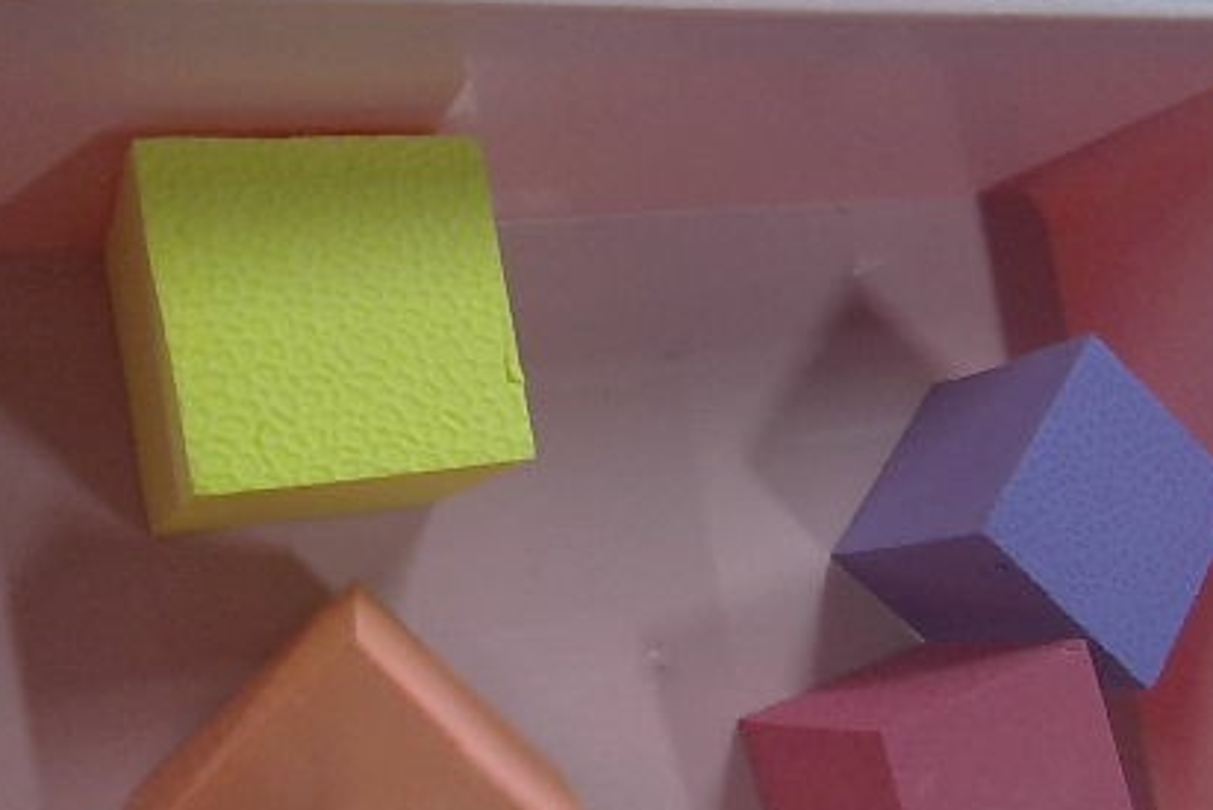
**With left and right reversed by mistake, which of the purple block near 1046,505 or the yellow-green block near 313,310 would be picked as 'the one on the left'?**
the purple block

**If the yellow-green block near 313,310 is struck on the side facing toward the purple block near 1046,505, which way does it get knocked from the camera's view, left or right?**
left

